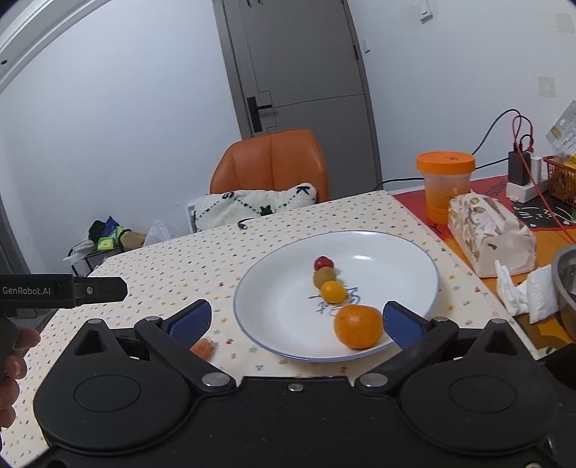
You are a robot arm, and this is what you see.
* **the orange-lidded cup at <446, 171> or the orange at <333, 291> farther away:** The orange-lidded cup
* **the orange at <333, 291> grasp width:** 27 mm
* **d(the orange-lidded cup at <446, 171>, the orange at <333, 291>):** 252 mm
